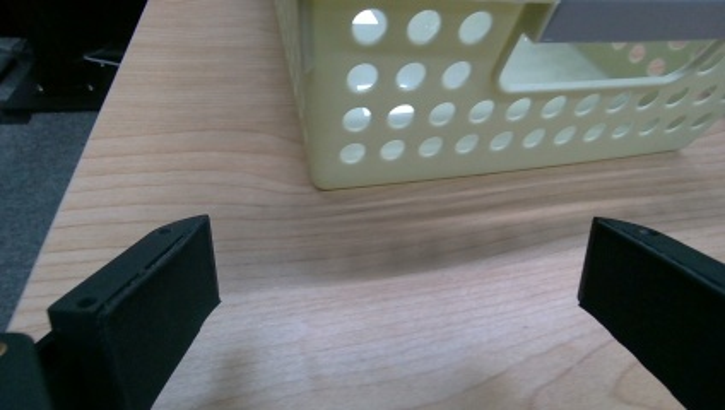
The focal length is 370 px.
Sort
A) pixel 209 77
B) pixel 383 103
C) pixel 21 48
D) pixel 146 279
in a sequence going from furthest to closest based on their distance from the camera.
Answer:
pixel 21 48
pixel 209 77
pixel 383 103
pixel 146 279

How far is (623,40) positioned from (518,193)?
6.9cm

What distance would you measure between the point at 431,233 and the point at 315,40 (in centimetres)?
8.1

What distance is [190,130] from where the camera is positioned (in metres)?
0.167

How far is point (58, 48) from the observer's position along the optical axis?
1097mm

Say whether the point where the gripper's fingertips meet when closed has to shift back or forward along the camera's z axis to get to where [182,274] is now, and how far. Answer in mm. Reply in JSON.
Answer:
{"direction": "back", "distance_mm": 39}

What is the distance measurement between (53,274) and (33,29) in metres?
1.348

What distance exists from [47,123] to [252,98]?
49.46 inches

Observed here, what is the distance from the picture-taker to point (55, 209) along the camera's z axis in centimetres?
89.4

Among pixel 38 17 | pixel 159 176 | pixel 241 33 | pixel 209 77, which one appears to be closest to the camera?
pixel 159 176

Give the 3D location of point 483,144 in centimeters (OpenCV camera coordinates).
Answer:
(4.7, -2.4, 14.6)

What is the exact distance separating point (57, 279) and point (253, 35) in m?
0.169

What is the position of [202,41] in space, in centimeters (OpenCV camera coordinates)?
(-9.3, -9.5, 21.5)

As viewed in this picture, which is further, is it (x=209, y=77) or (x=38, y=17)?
(x=38, y=17)

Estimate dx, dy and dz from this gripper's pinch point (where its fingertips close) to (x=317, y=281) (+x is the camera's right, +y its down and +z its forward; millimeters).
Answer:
(-25, 18, 13)

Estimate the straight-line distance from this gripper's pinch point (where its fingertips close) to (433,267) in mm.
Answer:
30

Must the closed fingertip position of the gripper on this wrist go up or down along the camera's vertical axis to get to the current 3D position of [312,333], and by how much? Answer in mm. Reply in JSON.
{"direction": "down", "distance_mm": 32}

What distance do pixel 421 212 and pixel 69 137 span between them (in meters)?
1.260

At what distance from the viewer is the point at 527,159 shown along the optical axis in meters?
0.161

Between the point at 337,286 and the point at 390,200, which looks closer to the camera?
the point at 337,286

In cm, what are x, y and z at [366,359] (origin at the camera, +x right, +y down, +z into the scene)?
(0.1, 4.6, 11.1)

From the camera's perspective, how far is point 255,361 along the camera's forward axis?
10.8 cm

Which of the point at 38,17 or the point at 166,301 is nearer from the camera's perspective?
the point at 166,301

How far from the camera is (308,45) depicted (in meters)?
0.100

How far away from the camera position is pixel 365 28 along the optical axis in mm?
97

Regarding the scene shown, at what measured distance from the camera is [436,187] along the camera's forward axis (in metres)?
0.159

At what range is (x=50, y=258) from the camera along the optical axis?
12.2cm
